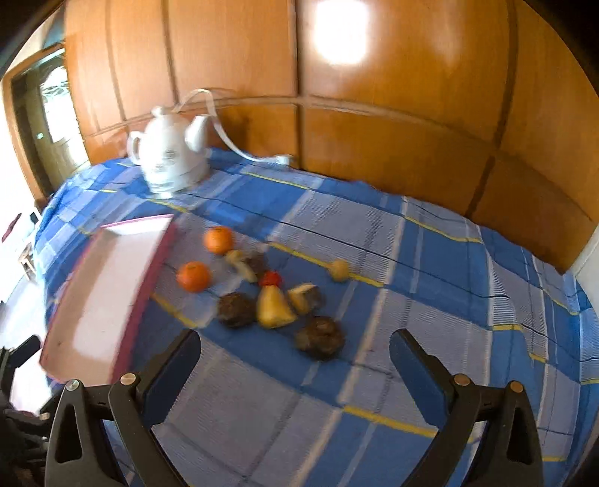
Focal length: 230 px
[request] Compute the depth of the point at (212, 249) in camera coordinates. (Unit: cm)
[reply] Around 30.5cm.
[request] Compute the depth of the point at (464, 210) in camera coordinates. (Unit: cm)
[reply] Around 37.6cm.
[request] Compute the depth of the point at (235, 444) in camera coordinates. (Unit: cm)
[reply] Around 16.1cm.
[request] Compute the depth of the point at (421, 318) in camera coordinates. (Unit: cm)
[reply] Around 24.7cm.
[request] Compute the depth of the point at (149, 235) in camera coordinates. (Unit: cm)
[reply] Around 34.9cm.
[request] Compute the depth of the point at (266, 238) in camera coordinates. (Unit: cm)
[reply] Around 33.9cm.
